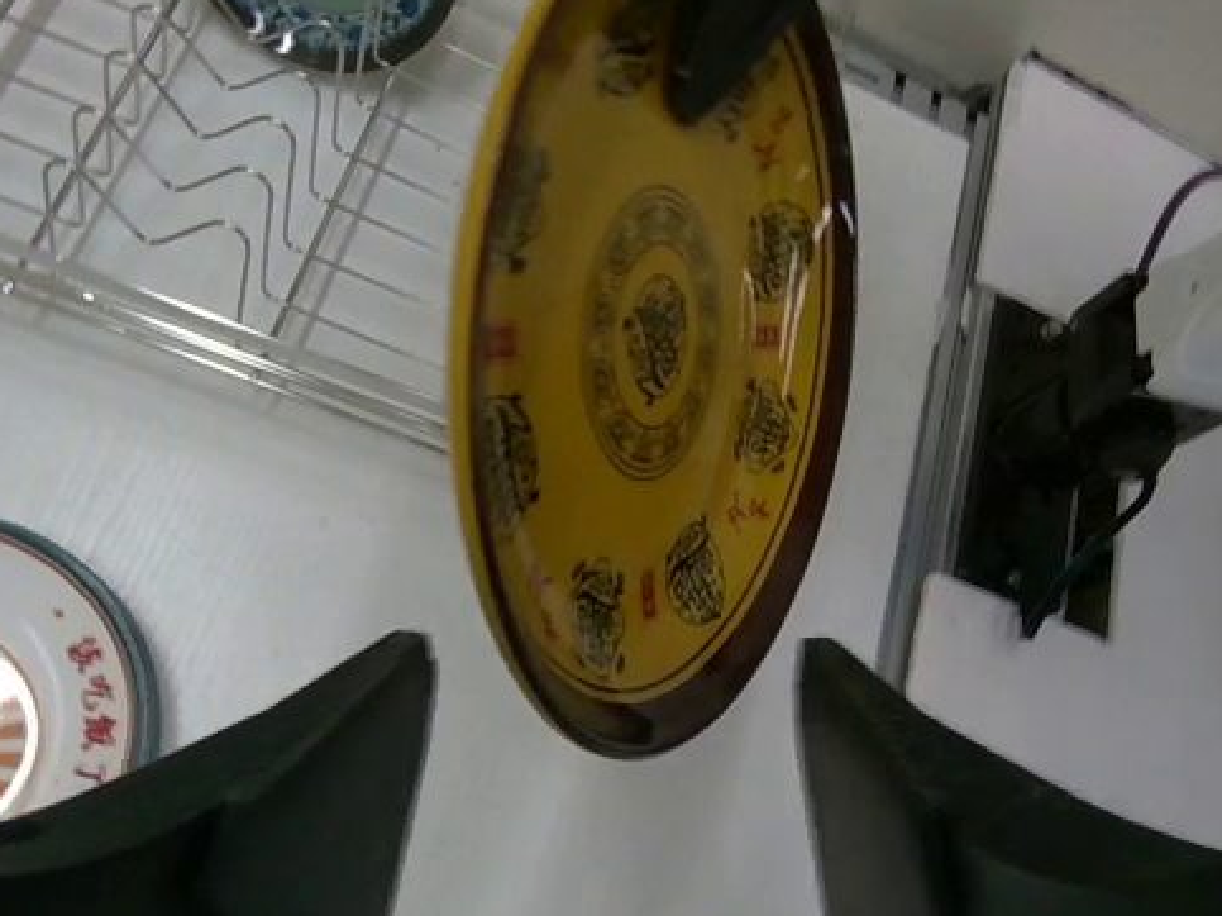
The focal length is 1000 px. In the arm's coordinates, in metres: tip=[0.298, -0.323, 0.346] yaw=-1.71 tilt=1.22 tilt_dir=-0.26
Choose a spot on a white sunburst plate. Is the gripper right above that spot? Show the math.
White sunburst plate: pixel (1, 669)
Spot straight below the gripper: (576, 678)
Error right in the image ≈ -0.163 m
Error up in the image ≈ 0.043 m
Image right, in the arm's axes = (cos(yaw), sin(yaw)) = (cos(-1.71), sin(-1.71)) = (-0.139, -0.990)
Image up, in the arm's axes = (-sin(yaw), cos(yaw)) = (0.990, -0.139)
Move = error right × image right + error up × image up = -0.163 × (-0.139, -0.990) + 0.043 × (0.990, -0.139) = (0.065, 0.155) m
Target = tip + move = (0.298, -0.323) + (0.065, 0.155) = (0.363, -0.168) m
Length of the move = √(0.065² + 0.155²) = 0.168 m
Lined up (within 0.02 m)? 0.168 ≥ 0.02, so no
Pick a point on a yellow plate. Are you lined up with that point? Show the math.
Yellow plate: pixel (654, 335)
Spot straight below the gripper: (576, 678)
Error right in the image ≈ 0.014 m
Error up in the image ≈ 0.068 m
Image right, in the arm's axes = (cos(yaw), sin(yaw)) = (cos(-1.71), sin(-1.71)) = (-0.139, -0.990)
Image up, in the arm's axes = (-sin(yaw), cos(yaw)) = (0.990, -0.139)
Move = error right × image right + error up × image up = 0.014 × (-0.139, -0.990) + 0.068 × (0.990, -0.139) = (0.065, -0.023) m
Target = tip + move = (0.298, -0.323) + (0.065, -0.023) = (0.363, -0.346) m
Length of the move = √(0.065² + (-0.023)²) = 0.069 m
Lined up (within 0.02 m)? 0.069 ≥ 0.02, so no
